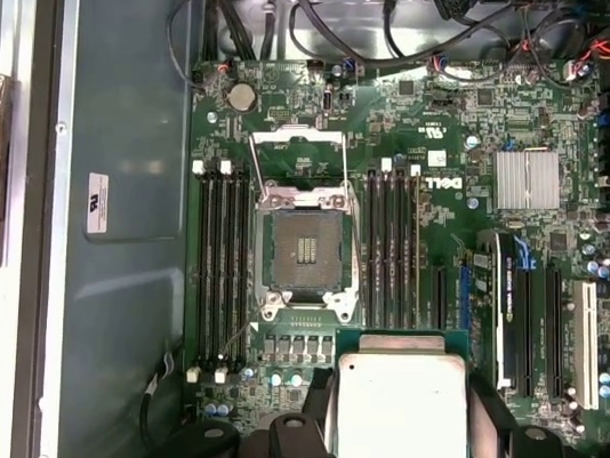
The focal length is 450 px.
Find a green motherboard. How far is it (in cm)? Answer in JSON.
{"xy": [410, 200], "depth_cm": 32.8}
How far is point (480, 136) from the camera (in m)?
0.333
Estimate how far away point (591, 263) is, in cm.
31.8
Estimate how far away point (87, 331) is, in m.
0.221
